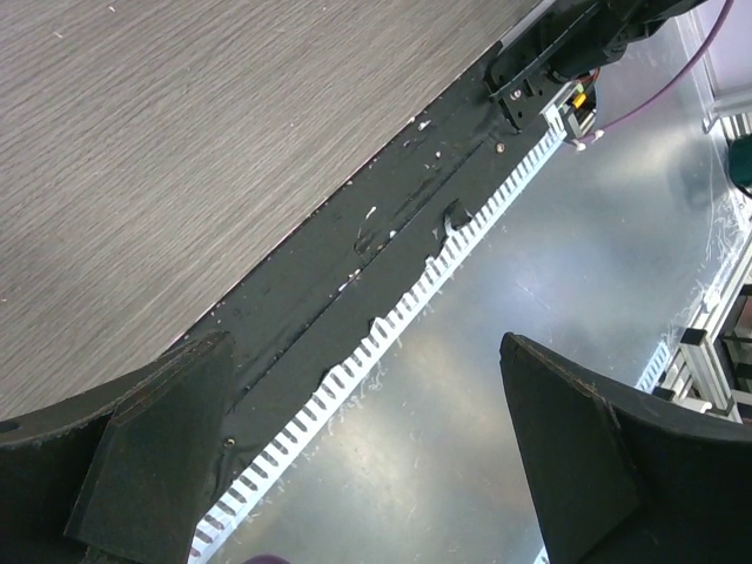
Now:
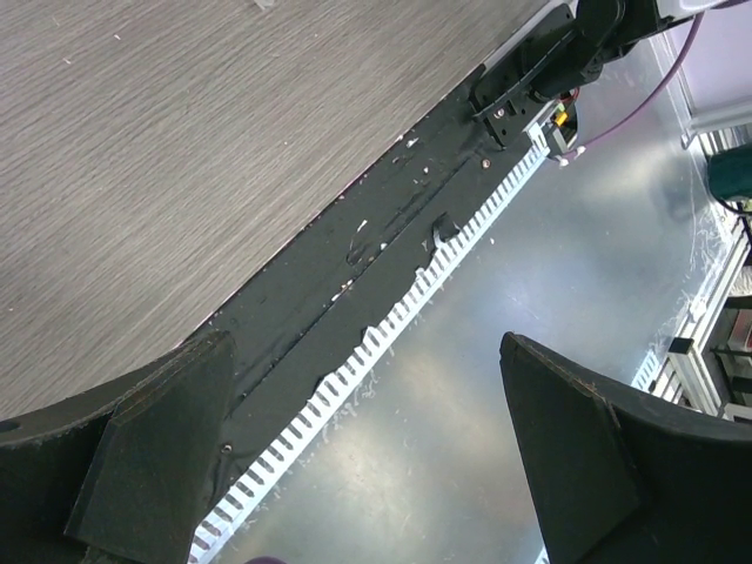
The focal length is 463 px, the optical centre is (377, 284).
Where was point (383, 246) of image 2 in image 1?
[392, 234]
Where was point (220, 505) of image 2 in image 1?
[223, 499]
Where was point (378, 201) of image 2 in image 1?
[388, 187]
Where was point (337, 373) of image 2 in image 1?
[344, 364]
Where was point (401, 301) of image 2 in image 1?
[410, 291]
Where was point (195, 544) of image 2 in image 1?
[198, 538]
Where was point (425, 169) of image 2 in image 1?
[438, 153]
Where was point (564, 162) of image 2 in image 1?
[581, 147]
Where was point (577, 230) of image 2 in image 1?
[592, 218]
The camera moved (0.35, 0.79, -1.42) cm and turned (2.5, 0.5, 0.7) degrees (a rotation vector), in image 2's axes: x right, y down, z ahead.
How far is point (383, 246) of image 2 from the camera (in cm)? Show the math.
Match in image 1: (392, 234)
Lens distortion: small
Without the rotation = (392, 234) rotated by (-2.5, -0.5, -0.7) degrees = (387, 254)
Disparity in y = 254 - 246 = 8 px, too small to triangulate
Depth by eye ≈ 40.4 cm
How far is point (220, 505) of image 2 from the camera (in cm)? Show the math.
Match in image 1: (223, 499)
Lens distortion: small
Without the rotation = (223, 499) rotated by (-2.5, -0.5, -0.7) degrees = (218, 527)
Disparity in y = 527 - 505 = 22 px
Pixels from centre = 527 - 284 = 243 px
Depth = (focal length × move down - pixels from centre × move ahead) / disparity = (463 × 0.79 - 243 × (-1.42)) / 22 = (365.77 - (-345.06)) / 22 = 710.83 / 22 = 32.3 cm
